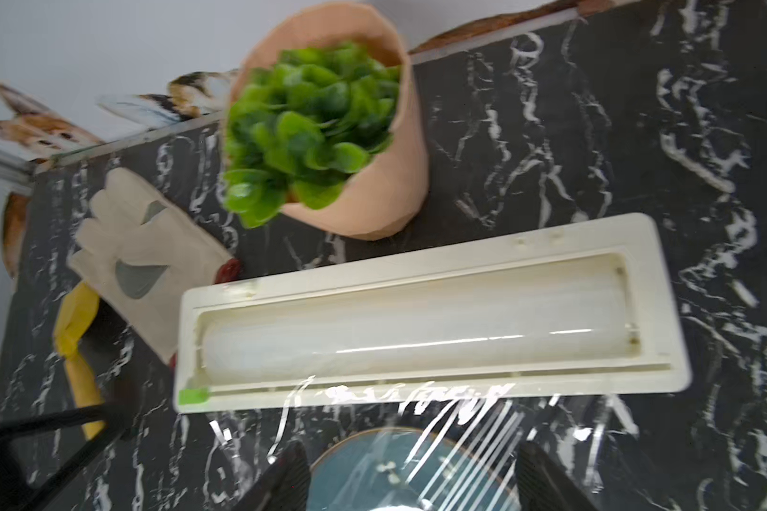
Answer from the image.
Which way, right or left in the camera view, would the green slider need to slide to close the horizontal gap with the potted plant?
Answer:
right
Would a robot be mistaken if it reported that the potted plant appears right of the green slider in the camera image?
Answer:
no
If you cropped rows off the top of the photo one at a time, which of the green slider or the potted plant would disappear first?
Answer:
the potted plant
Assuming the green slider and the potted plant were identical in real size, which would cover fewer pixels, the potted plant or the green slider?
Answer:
the green slider
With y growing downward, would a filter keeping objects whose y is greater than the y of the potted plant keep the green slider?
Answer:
yes
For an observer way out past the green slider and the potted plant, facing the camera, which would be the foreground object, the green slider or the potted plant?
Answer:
the green slider
